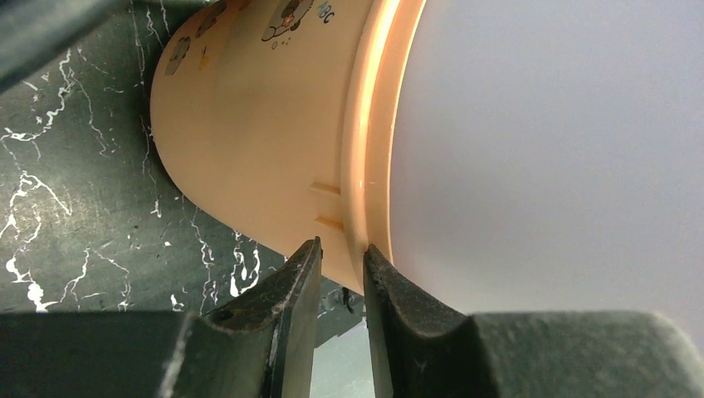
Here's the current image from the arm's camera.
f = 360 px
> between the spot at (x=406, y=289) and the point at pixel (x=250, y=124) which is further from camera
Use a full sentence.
Measured from the camera, the farther of the spot at (x=406, y=289) and the point at pixel (x=250, y=124) is the point at pixel (x=250, y=124).
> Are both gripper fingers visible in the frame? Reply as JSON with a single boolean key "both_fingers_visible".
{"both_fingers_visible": true}
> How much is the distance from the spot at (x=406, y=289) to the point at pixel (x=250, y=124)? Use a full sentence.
The straight-line distance between the spot at (x=406, y=289) and the point at pixel (x=250, y=124) is 12.5 centimeters.
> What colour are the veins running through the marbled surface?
The veins are white.
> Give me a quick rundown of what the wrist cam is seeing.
A peach-orange, rounded plastic container-like object with a raised rim and small cartoon prints takes up the middle of the view, against a dark surface with white marble-like veins. A large, plain pale area fills the right side. The black gripper fingers are at the bottom, with a dark bar crossing the top-left corner.
